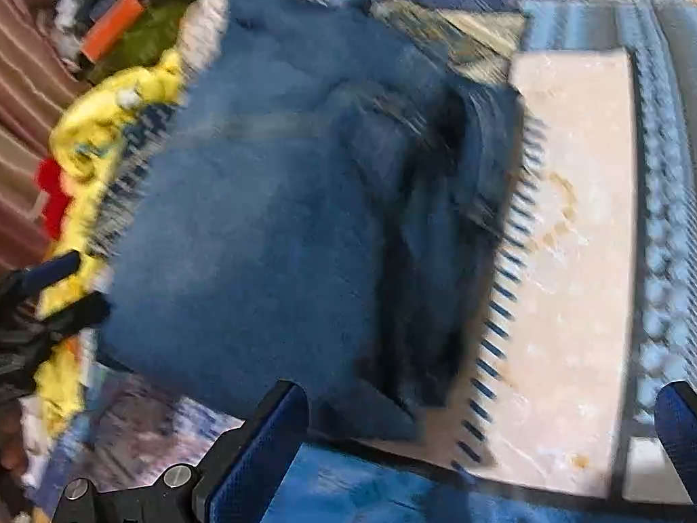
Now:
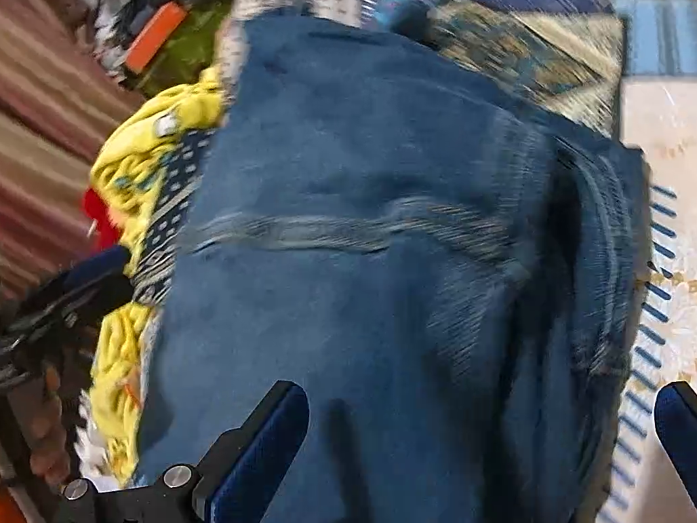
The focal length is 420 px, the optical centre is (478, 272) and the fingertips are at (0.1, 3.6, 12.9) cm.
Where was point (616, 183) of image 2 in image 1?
[494, 104]
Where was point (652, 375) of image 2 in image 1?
[523, 239]
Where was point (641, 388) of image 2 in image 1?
[513, 248]
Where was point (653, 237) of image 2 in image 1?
[525, 149]
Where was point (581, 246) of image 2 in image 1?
[465, 144]
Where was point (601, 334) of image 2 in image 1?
[475, 192]
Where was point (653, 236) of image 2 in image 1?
[525, 148]
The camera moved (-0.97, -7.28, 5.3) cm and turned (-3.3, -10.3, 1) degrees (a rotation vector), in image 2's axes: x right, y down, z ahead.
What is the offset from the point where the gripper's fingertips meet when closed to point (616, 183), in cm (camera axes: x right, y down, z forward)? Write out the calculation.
In image 1: (494, 104)
Lens distortion: small
Without the rotation = (494, 104) rotated by (3.3, 10.3, -1) degrees = (569, 70)
Shift in y = 70 - 183 = -113 px
Pixels from centre = 70 - 272 = -202 px
Depth = (focal length · move down - pixels from centre · move ahead) / shift = (420 · (-7.28) - (-202) · 5.3) / (-113) = (-3057.6 - (-1070.6)) / (-113) = -1987 / (-113) = 17.6 cm
Right of the camera ≈ 6.1 cm
Down from the camera ≈ -3.9 cm
Offset = (right, down, depth) - fingertips = (6.1, -3.9, 17.6) - (0.1, 3.6, 12.9) = (6.0, -7.5, 4.7) cm
Between the fingers? no
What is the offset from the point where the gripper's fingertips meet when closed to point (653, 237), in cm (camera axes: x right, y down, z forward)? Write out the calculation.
In image 1: (525, 149)
Lens distortion: small
Without the rotation = (525, 149) rotated by (3.3, 10.3, -1) degrees = (603, 115)
Shift in y = 115 - 237 = -122 px
Pixels from centre = 115 - 272 = -157 px
Depth = (focal length · move down - pixels from centre · move ahead) / shift = (420 · (-7.28) - (-157) · 5.3) / (-122) = (-3057.6 - (-832.1)) / (-122) = -2225.5 / (-122) = 18.2 cm
Right of the camera ≈ 8.2 cm
Down from the camera ≈ -1.6 cm
Offset = (right, down, depth) - fingertips = (8.2, -1.6, 18.2) - (0.1, 3.6, 12.9) = (8.1, -5.2, 5.3) cm
Between the fingers? no
